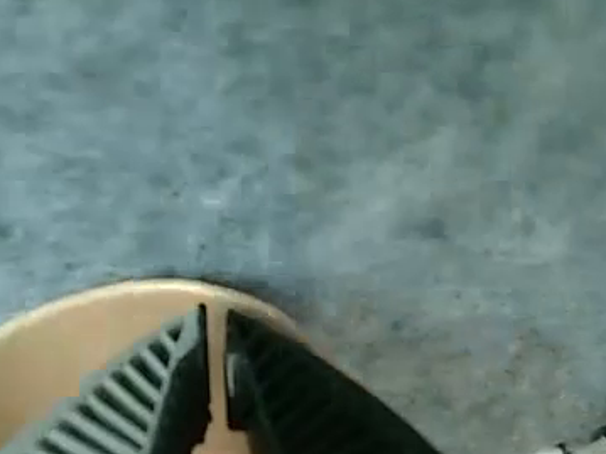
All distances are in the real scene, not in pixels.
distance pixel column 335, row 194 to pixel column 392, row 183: 1.0 centimetres.
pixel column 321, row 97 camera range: 11.8 centimetres.
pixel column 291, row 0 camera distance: 10.7 centimetres.
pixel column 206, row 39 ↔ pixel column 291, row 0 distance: 1.3 centimetres.
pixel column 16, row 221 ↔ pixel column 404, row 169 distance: 6.3 centimetres.
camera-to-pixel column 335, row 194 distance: 13.0 centimetres.
